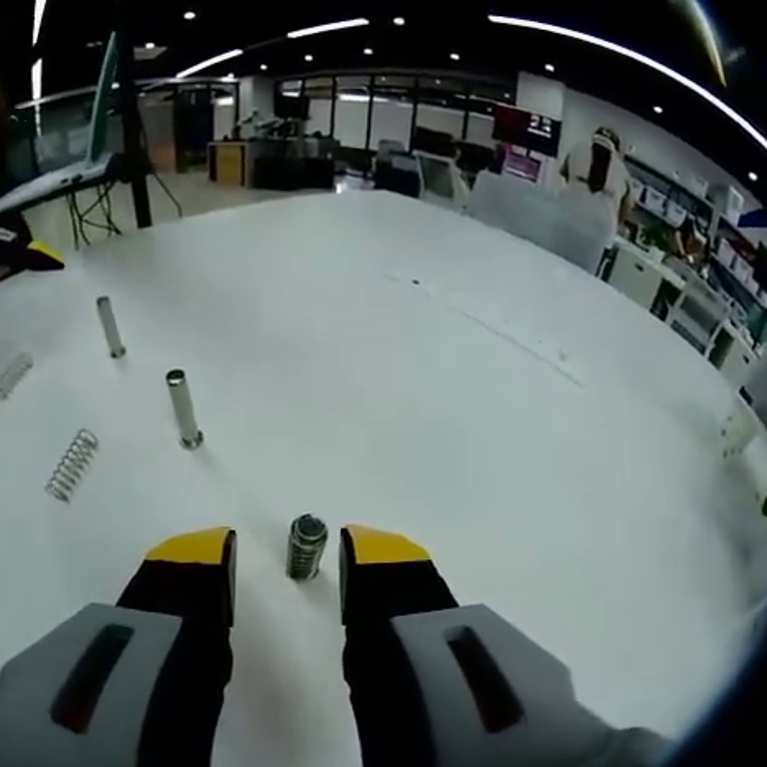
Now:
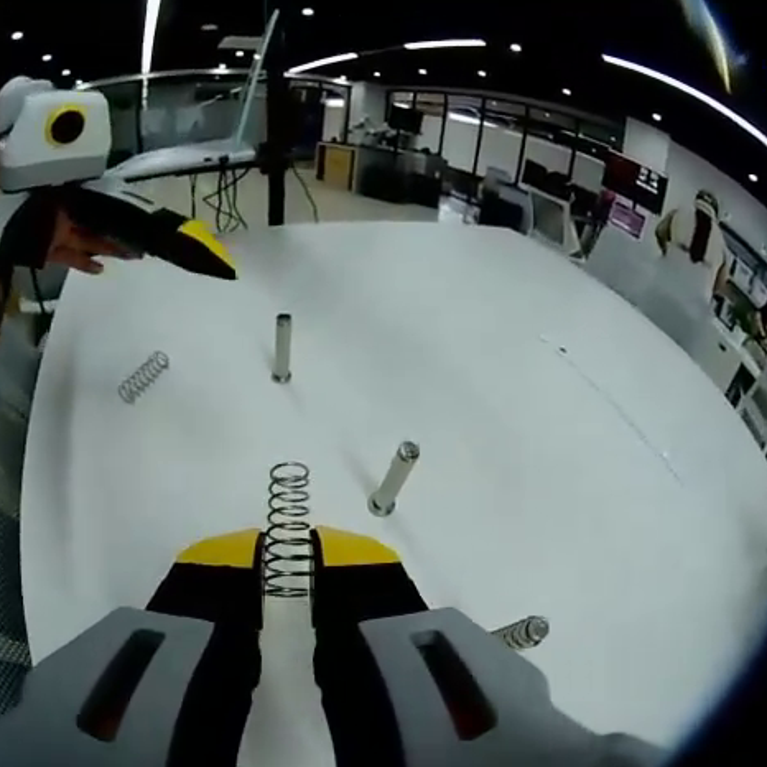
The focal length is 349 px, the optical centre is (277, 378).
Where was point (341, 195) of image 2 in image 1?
[233, 191]
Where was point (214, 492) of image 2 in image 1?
[58, 452]
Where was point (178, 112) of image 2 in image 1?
[70, 134]
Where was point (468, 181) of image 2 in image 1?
[362, 158]
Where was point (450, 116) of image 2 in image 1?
[340, 97]
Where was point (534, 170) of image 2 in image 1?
[425, 136]
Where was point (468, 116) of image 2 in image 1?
[358, 94]
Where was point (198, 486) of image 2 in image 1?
[47, 449]
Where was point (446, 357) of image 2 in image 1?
[278, 309]
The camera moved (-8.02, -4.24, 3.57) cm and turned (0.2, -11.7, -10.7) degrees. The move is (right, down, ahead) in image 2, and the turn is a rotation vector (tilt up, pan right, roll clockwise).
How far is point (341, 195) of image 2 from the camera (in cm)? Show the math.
Match in image 1: (233, 191)
Lens distortion: too large to triangulate
Depth by eye ≈ 457.9 cm
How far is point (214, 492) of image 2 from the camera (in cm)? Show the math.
Match in image 1: (58, 452)
Lens distortion: too large to triangulate
Depth by eye ≈ 20.4 cm
